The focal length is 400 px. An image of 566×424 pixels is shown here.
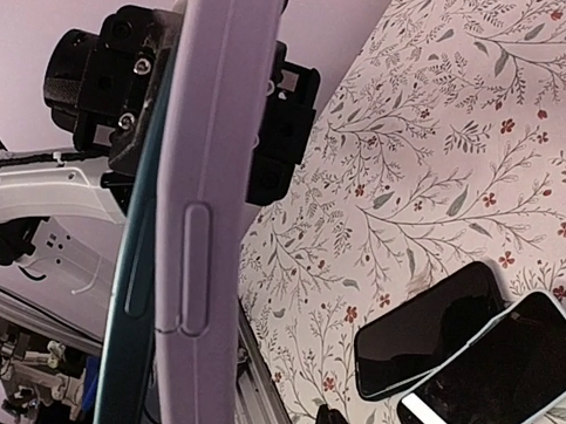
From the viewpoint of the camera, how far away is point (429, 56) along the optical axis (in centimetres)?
49.1

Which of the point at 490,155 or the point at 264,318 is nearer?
the point at 490,155

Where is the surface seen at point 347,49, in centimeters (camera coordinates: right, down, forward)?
(13.0, -31.9, 74.0)

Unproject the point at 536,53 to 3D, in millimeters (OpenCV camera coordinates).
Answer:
(264, -164, 336)

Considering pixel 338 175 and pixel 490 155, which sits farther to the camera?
pixel 338 175

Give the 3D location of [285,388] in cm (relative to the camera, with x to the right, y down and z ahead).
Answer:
(0.5, 20.4, 43.3)

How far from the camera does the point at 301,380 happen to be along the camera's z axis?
41.9 centimetres

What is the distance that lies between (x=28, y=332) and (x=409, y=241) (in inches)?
34.73

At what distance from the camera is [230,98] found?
49 millimetres

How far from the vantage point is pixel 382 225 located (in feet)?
1.42

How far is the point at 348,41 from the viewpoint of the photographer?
73.5cm

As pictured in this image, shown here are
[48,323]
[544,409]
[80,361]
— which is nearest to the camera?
[544,409]

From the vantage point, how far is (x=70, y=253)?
0.43 metres

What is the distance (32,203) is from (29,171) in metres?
0.03

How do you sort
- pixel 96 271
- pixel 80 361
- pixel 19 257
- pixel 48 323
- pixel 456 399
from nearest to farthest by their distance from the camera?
pixel 456 399, pixel 19 257, pixel 96 271, pixel 48 323, pixel 80 361

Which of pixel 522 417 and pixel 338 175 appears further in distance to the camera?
pixel 338 175

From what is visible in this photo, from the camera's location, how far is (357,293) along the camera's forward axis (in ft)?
1.37

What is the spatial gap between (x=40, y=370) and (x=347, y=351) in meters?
1.25

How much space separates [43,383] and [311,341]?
3.895 ft

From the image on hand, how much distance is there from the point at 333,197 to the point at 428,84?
0.20 metres

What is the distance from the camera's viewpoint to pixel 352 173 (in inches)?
20.92

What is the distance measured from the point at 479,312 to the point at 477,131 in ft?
0.62

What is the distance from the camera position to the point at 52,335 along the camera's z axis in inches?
27.95
